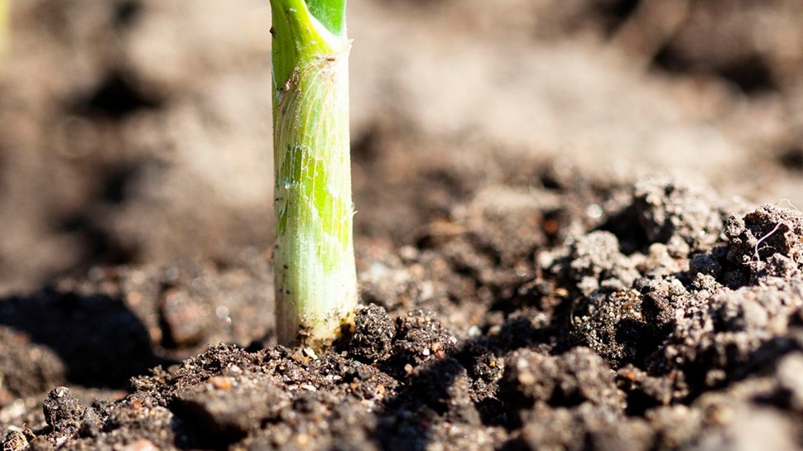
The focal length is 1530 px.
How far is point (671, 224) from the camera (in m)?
0.196
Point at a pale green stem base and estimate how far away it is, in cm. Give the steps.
Location: (313, 192)
Edges: (316, 45), (316, 343)
Apparent size = 343 - 45 = 298 px
Real size ≈ 3.5 cm
Depth = focal length × real size / apparent size = 1530 × 3.5 / 298 = 18.0 cm
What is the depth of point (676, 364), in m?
0.170
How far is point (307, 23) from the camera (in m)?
0.177
